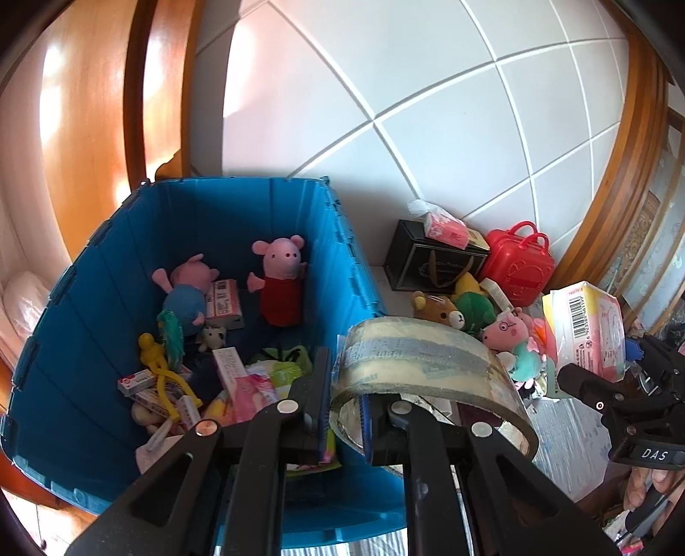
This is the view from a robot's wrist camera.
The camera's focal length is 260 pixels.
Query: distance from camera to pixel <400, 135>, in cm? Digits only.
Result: 57.5
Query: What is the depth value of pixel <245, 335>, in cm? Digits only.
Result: 53.7
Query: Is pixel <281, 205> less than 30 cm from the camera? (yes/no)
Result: No.
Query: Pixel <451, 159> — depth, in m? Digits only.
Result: 0.631
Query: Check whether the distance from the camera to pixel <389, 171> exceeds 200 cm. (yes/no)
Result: No.
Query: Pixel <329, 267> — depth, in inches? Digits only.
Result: 15.3
